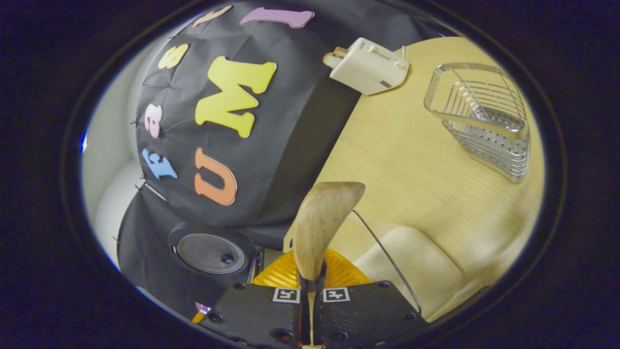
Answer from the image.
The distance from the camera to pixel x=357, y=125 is 46.9 cm.
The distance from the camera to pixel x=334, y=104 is 51.4 cm.
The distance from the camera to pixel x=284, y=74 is 42.3 cm.
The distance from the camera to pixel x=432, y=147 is 19.6 cm.
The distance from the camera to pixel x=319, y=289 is 7.3 cm.
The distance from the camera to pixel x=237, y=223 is 90.8 cm.
